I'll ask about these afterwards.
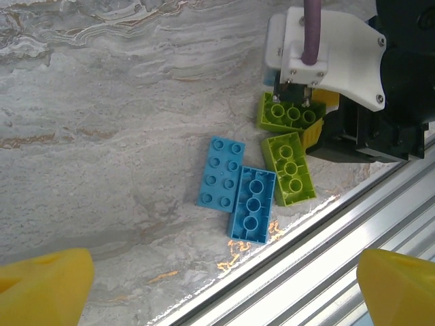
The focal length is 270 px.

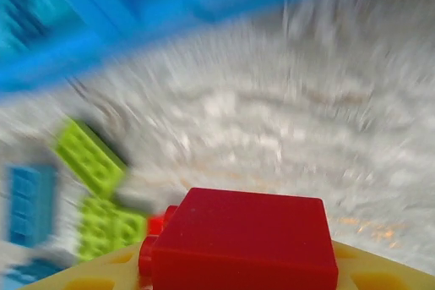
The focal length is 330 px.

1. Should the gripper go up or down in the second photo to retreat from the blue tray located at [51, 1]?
down
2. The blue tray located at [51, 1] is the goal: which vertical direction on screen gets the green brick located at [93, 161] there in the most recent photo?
up
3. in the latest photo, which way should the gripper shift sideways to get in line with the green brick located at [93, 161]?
left
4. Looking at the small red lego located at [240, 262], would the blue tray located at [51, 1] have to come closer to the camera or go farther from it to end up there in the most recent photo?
closer
